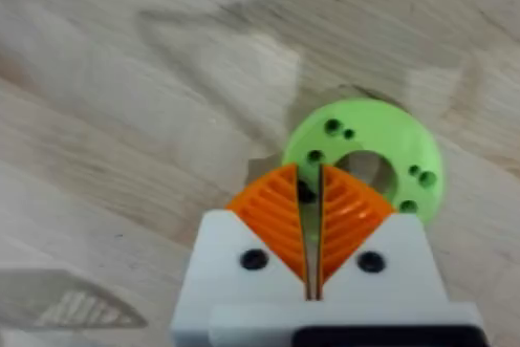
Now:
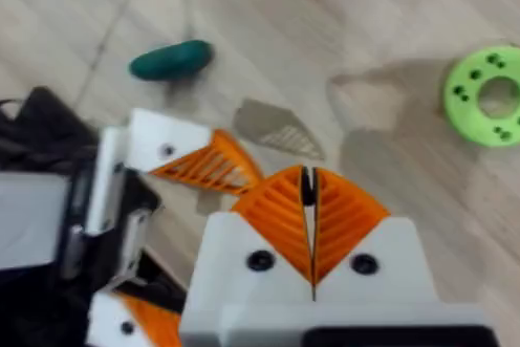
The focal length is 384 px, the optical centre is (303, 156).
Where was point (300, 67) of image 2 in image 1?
[48, 204]
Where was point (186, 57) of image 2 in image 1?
out of view
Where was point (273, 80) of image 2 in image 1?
[13, 234]
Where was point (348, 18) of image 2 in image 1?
[92, 111]
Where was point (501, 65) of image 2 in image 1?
[350, 133]
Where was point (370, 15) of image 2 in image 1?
[126, 97]
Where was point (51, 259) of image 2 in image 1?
out of view
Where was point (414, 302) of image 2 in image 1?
on the gripper
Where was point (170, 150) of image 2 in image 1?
out of view
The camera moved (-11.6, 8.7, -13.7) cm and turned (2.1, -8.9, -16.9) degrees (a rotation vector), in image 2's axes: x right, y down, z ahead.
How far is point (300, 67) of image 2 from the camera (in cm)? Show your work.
Same point in image 1: (48, 204)
Lens distortion: small
Corrected for the turn = (48, 204) rotated by (-2.1, 8.9, 16.9) degrees = (121, 152)
Shift in x = 121 - 300 = -179 px
Pixels from centre = 121 - 303 = -182 px
Depth = (focal length * move right - pixels from centre * move ahead) / shift = (384 * (-11.6) - (-182) * (-13.7)) / (-179) = (-4454.4 - 2493.4) / (-179) = -6947.8 / (-179) = 38.8 cm
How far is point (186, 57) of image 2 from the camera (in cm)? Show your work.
Same point in image 1: out of view, so can't triangulate
Depth ≈ 37.6 cm
